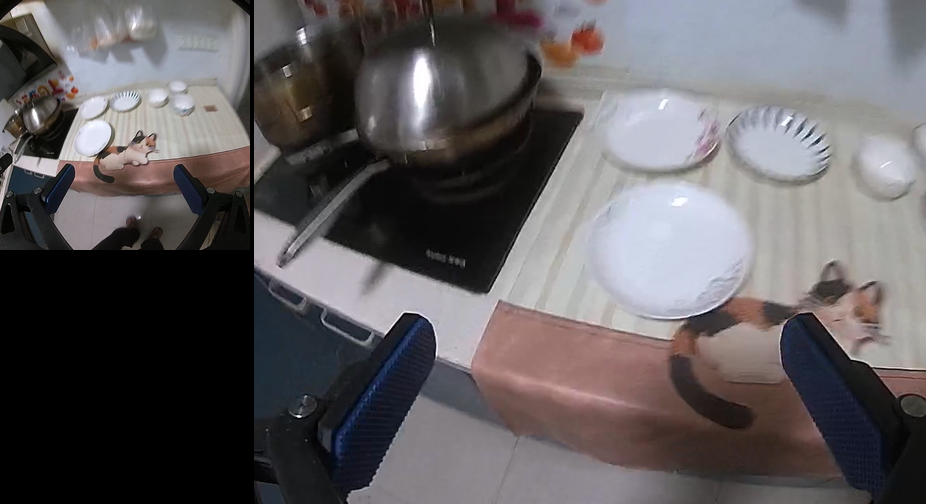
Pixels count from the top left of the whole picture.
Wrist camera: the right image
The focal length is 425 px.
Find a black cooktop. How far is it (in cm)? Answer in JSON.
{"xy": [438, 221], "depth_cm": 62.2}
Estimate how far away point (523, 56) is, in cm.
63.7
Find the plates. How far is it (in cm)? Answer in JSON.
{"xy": [780, 144], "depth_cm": 69.0}
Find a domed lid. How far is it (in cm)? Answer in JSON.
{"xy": [444, 92], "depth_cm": 54.3}
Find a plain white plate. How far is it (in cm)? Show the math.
Location: (670, 249)
Endpoints: (586, 250), (753, 250)
Size in the image = 753 - 586 = 167 px
True size ≈ 22.1 cm
Depth = focal length × true size / size in the image = 425 × 22.1 / 167 = 56.2 cm
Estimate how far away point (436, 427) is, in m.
1.095
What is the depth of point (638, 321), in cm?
48.9
